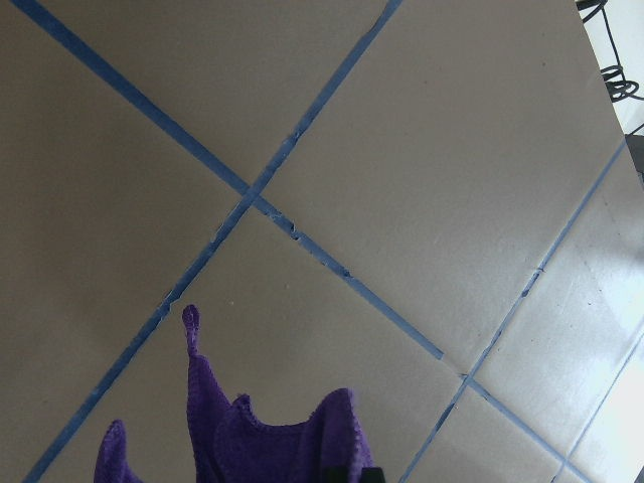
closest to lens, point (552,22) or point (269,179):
Point (269,179).
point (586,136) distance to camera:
23.6 inches.
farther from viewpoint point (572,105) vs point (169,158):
Point (572,105).
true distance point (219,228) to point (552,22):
16.9 inches.
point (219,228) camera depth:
14.2 inches.
